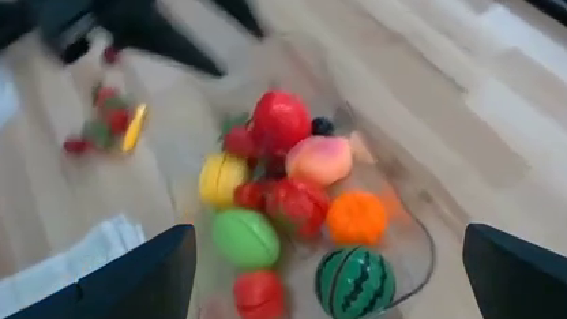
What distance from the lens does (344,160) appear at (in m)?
0.40

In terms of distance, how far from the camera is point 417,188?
0.41 meters

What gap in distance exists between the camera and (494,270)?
92mm

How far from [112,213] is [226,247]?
0.564 ft

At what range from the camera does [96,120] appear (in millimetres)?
534

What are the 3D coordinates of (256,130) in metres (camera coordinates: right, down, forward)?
(-0.025, -0.028, 0.427)

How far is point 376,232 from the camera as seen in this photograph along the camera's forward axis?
1.198ft

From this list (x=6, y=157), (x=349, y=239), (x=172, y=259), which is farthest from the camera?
(x=6, y=157)

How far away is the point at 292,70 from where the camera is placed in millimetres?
522

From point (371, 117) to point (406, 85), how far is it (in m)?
0.05

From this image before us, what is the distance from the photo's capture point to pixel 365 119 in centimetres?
46.2

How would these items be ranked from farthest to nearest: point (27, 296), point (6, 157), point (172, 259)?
point (6, 157)
point (27, 296)
point (172, 259)

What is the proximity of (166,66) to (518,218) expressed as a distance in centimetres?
44.6

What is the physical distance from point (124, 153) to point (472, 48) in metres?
0.41

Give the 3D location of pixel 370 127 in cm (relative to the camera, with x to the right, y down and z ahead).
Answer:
(9.0, -3.3, 45.6)

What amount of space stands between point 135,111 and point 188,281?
1.607 ft

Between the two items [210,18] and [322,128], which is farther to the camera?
[210,18]

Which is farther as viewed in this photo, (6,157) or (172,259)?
(6,157)

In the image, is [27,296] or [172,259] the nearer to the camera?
[172,259]

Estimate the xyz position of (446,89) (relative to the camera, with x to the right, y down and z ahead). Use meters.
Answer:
(0.168, -0.072, 0.453)

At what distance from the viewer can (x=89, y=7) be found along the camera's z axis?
0.27m

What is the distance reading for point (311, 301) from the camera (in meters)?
0.38

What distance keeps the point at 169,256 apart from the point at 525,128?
41.0cm
